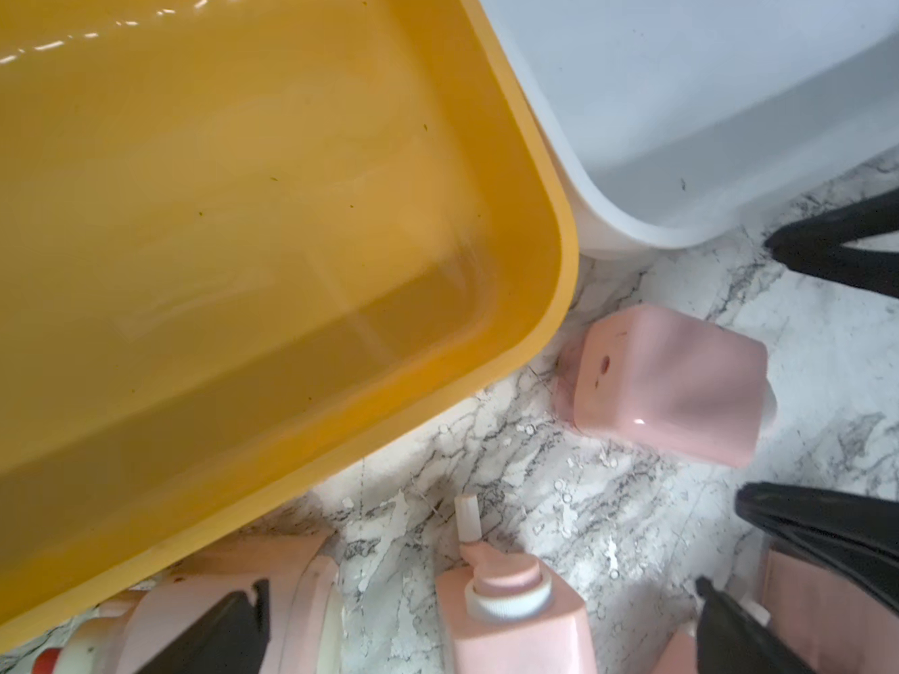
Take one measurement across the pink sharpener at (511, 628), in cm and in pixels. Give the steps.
Real size ~ 5.2 cm
Edges: (445, 639), (586, 616)
Size in the image = sqrt((586 - 445)**2 + (639 - 616)**2) = 143 px
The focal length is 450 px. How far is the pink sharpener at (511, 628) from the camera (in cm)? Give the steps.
Depth = focal length * real size / size in the image = 450 * 5.2 / 143 = 16.4 cm
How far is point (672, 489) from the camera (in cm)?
25.9
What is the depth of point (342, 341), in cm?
23.0
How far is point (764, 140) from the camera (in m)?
0.29
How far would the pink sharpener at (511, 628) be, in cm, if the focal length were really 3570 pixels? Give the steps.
Depth = focal length * real size / size in the image = 3570 * 5.2 / 143 = 129.8 cm
